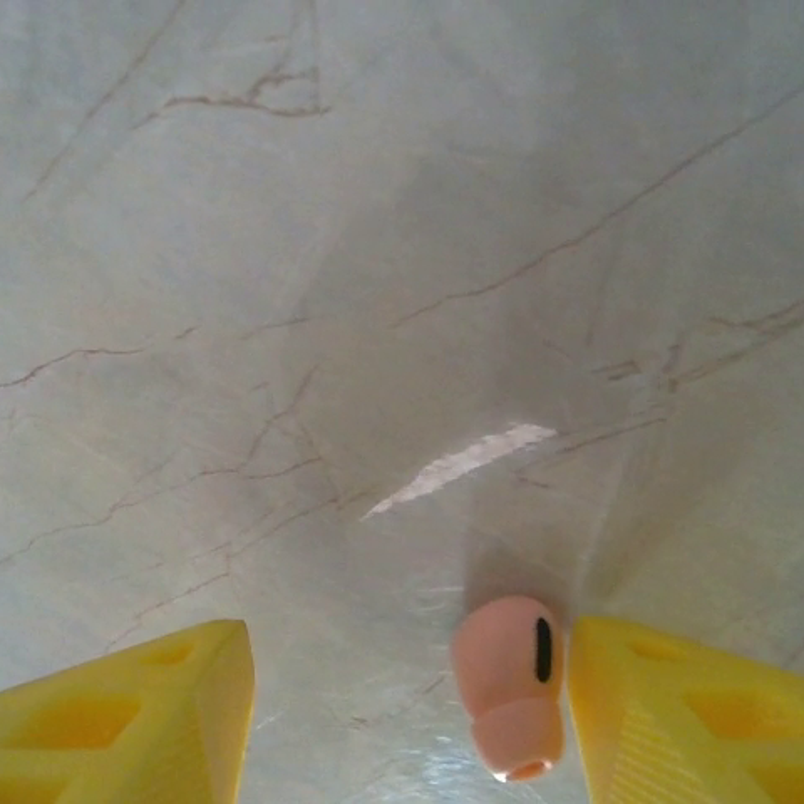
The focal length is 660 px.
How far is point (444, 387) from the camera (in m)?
0.077
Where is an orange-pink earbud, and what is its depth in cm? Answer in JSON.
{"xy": [508, 644], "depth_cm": 9.0}
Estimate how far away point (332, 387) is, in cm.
8.1
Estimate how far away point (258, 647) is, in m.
0.116
